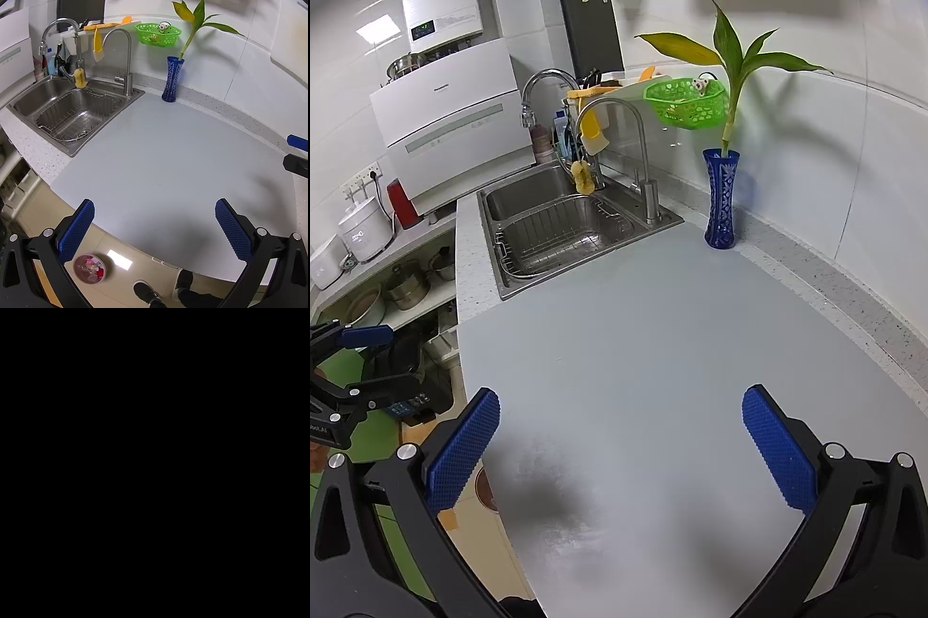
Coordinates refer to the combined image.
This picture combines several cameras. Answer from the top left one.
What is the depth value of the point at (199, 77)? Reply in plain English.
The camera sees the point at (199, 77) at a depth of 0.482 m.
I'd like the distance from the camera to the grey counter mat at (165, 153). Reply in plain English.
From where the picture was taken, the grey counter mat at (165, 153) is about 0.374 m away.
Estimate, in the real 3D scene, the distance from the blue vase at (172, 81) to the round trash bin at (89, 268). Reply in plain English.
Measured in 3D, the distance from the blue vase at (172, 81) to the round trash bin at (89, 268) is 1.177 m.
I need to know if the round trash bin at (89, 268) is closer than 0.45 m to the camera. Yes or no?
No.
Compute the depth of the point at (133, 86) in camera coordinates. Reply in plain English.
The range from the camera to the point at (133, 86) is 0.603 m.
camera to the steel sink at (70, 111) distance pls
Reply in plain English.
The steel sink at (70, 111) sits 0.604 m from the camera.
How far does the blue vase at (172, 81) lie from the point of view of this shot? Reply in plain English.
The estimated depth of the blue vase at (172, 81) from the camera is 0.474 m.
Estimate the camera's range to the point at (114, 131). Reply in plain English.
The distance from the camera to the point at (114, 131) is 0.407 m.
